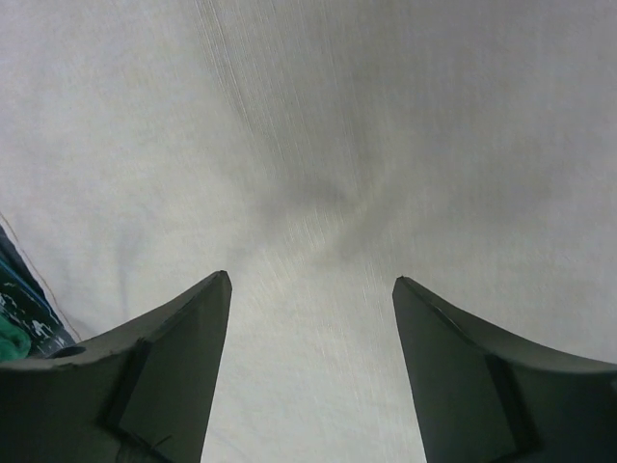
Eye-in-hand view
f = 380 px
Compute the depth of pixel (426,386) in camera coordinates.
109 mm
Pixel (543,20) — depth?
113 mm
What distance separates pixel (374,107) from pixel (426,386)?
100 mm
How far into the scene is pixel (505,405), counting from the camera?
65 mm
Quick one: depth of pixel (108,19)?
170 mm
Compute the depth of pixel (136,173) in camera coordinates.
212 mm
